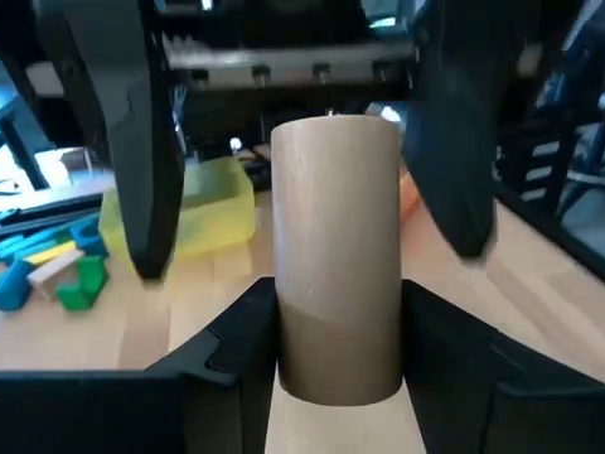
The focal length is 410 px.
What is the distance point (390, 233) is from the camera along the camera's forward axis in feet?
0.29

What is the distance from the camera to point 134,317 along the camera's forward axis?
0.42m

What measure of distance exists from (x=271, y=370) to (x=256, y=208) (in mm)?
503

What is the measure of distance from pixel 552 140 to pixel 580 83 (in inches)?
3.59

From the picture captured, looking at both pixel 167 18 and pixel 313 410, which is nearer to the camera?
pixel 167 18

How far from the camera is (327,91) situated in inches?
5.83

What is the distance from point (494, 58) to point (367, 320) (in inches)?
3.26

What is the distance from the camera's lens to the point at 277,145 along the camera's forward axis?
91 millimetres

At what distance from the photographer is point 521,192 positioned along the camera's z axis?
71.2cm

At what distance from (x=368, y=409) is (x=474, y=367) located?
0.28 meters

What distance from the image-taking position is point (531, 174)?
2.299ft

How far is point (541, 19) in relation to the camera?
5.46 inches

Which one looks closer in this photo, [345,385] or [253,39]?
[345,385]

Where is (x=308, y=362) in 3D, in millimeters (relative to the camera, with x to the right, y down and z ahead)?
(1, 29, 87)

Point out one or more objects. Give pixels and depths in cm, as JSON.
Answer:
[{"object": "cylinder", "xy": [337, 252], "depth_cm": 8.5}]

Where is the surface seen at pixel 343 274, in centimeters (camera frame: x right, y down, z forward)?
(0.8, 1.0, 8.5)

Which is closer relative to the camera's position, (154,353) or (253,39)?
(253,39)

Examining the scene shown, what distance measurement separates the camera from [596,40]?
0.60 meters
